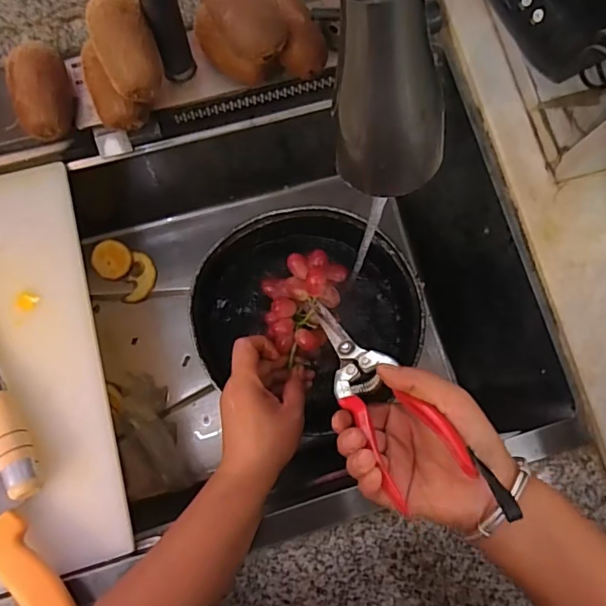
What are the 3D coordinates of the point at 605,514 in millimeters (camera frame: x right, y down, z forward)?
(246, 173, 411)

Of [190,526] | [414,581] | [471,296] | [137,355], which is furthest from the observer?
[137,355]

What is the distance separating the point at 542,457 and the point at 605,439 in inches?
1.96

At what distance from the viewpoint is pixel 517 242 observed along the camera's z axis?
1.465ft

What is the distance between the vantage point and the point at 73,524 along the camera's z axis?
401 millimetres

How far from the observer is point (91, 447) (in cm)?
41.7

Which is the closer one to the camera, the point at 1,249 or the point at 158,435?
the point at 1,249

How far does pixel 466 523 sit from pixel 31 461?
321mm

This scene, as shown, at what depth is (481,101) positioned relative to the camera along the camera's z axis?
0.457 m

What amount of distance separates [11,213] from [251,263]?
9.46 inches

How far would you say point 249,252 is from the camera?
0.573 m

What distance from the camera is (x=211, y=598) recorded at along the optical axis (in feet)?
1.120

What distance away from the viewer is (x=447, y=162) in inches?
20.65

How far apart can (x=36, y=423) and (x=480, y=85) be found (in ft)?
1.589

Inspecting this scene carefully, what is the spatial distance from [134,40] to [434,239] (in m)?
0.389

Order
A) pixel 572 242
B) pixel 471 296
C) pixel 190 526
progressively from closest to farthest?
pixel 190 526, pixel 572 242, pixel 471 296

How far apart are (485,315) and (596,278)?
129 mm

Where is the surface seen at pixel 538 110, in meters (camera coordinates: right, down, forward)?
(0.206, -0.169, 0.441)

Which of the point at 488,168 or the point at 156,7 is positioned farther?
the point at 488,168

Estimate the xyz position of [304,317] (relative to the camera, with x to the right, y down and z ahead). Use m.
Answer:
(0.001, 0.013, 0.447)

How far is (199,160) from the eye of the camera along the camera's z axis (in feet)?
2.397

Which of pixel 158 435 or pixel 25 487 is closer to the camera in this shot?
pixel 25 487

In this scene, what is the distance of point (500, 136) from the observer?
17.73 inches
